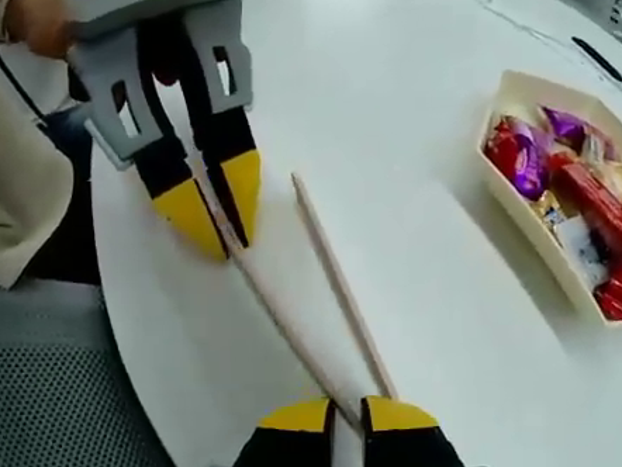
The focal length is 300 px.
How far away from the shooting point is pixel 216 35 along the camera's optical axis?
0.367 feet

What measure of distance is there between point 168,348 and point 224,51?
0.152 m

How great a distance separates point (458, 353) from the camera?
0.119 metres

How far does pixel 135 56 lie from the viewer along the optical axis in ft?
0.317

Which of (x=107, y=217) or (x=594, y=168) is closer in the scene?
(x=594, y=168)

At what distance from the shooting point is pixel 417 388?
115 millimetres

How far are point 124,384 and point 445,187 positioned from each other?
233 mm

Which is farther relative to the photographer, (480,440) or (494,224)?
(494,224)

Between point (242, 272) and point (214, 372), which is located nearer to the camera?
point (214, 372)

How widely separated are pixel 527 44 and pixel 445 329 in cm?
38.8

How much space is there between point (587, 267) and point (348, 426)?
15.0 centimetres

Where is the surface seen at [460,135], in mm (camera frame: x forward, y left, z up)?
(179, -101, 70)

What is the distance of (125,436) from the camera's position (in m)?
0.123

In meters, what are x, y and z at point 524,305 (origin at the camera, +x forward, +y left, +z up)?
(0.123, -0.111, -0.036)

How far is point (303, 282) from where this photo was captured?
14.6 cm

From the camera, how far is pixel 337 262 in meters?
0.147

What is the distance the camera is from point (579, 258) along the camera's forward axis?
0.110 m

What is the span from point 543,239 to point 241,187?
151mm

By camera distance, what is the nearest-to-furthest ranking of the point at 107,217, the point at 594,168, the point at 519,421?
the point at 519,421 → the point at 594,168 → the point at 107,217

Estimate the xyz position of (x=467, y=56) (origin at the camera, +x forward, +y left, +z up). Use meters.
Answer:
(0.230, -0.148, 0.183)

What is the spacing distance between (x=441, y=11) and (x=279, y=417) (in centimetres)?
45.7

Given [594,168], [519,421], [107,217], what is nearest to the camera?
[519,421]

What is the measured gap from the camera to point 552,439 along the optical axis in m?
0.086
